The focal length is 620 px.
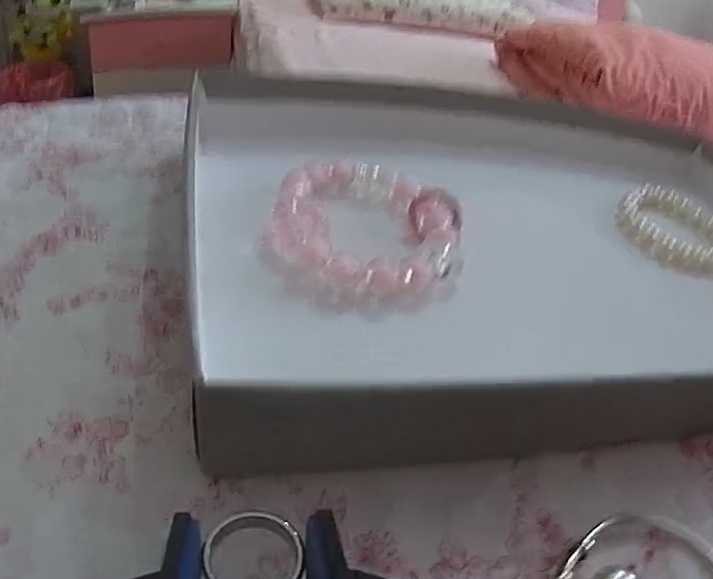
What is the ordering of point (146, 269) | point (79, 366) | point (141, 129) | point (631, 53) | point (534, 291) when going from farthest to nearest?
1. point (631, 53)
2. point (141, 129)
3. point (534, 291)
4. point (146, 269)
5. point (79, 366)

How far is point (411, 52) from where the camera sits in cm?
148.4

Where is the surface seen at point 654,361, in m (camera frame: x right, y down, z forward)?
(0.118, 0.024, 0.220)

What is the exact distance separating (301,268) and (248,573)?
11.9 centimetres

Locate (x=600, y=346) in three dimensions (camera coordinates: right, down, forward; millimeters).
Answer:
(93, 18, 220)

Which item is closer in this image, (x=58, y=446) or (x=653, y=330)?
(x=58, y=446)

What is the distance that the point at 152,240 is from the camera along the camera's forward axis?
9.05 inches

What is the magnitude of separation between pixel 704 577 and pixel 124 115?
0.345 m

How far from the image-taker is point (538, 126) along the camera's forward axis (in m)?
0.339

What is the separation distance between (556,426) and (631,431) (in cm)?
3.3

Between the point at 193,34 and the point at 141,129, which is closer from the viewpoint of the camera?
the point at 141,129

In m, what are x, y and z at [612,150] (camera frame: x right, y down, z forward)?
(0.159, -0.089, 0.352)

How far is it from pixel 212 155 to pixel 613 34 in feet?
4.150

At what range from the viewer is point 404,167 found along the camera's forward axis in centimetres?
30.1

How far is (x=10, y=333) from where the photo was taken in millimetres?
180

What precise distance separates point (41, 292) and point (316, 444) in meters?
0.119

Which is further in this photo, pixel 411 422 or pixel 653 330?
pixel 653 330

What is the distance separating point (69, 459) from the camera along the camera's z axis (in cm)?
14.7

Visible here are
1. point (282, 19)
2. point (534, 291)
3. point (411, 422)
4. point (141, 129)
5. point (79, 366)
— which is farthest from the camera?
point (282, 19)

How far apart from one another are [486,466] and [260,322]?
0.279 ft

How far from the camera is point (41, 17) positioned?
5.390ft

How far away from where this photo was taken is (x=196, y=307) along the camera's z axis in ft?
0.527

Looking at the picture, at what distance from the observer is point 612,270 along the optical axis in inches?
10.32
